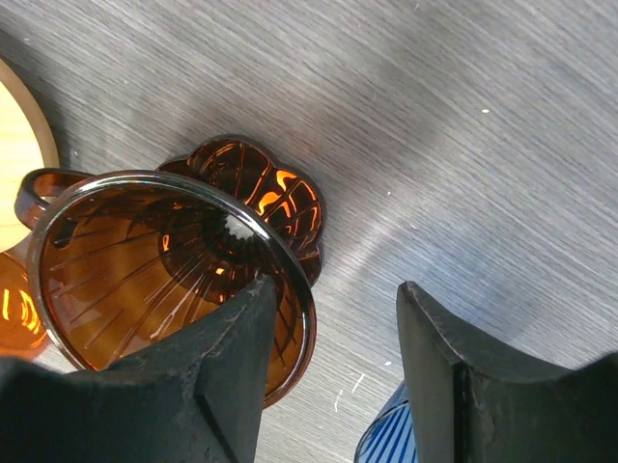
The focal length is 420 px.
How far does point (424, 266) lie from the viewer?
0.220 m

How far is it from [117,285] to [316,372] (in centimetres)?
13.3

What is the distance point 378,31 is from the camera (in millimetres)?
178

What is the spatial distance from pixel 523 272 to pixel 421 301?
0.128 metres

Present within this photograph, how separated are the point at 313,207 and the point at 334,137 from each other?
1.38 inches

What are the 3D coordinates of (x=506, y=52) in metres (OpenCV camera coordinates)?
(0.084, -0.077, 0.172)

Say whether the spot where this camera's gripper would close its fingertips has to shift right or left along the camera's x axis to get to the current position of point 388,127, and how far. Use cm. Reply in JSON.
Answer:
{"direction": "right", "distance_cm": 2.8}

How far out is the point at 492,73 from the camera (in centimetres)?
17.6

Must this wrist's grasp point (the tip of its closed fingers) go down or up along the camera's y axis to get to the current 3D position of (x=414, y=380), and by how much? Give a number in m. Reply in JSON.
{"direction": "down", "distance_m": 0.019}

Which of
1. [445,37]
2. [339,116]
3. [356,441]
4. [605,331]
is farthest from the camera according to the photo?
[356,441]

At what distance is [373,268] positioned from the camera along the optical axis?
22.5cm

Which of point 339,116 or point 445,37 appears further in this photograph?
point 339,116

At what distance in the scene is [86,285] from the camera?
0.174 metres

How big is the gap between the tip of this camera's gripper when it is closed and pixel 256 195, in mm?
64

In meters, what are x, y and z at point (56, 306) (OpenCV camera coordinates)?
(-0.095, 0.028, 0.165)

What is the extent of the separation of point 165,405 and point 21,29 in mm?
220

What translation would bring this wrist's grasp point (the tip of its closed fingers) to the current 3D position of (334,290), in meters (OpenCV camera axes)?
(0.005, 0.014, 0.086)

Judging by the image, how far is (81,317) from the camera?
0.174m

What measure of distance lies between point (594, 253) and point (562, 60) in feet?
0.320

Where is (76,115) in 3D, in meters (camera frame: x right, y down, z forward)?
(-0.115, -0.058, 0.218)

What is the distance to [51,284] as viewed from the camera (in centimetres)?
16.2

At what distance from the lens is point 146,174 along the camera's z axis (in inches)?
5.40

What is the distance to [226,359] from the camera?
86mm

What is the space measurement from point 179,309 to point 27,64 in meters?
0.139

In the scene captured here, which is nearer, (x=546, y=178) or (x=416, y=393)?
(x=416, y=393)

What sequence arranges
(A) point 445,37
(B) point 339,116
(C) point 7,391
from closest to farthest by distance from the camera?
(C) point 7,391, (A) point 445,37, (B) point 339,116
